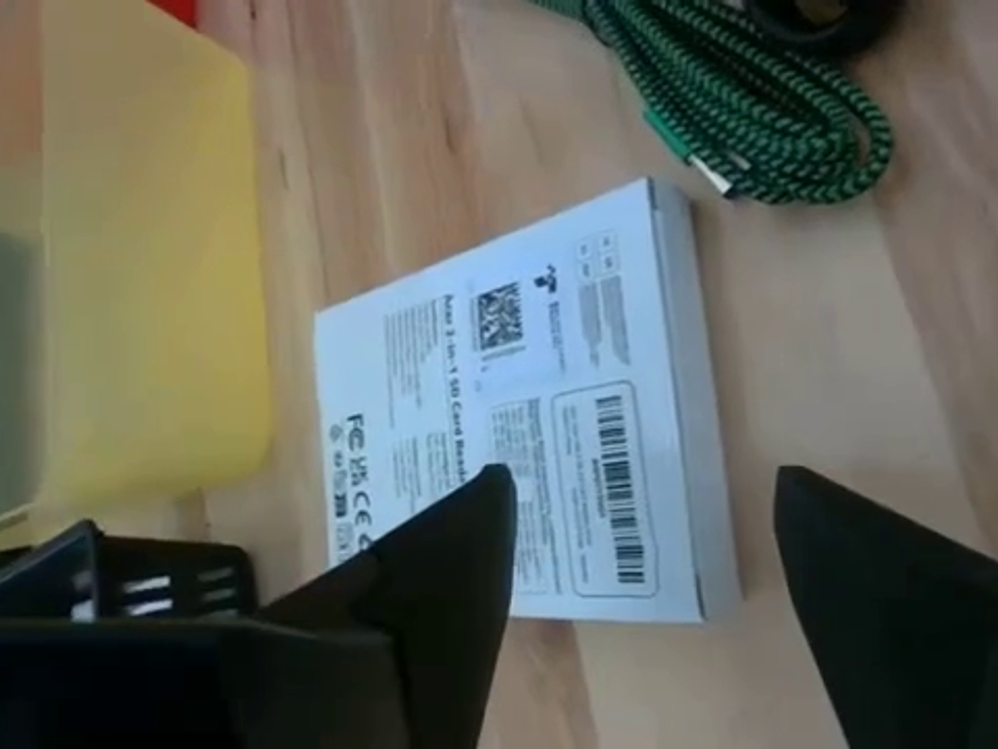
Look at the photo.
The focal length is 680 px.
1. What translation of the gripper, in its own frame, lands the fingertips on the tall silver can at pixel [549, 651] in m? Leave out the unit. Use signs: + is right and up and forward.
Tall silver can not visible
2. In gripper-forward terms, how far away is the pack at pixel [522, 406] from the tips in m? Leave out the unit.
0.04
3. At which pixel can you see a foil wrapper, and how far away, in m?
Not found
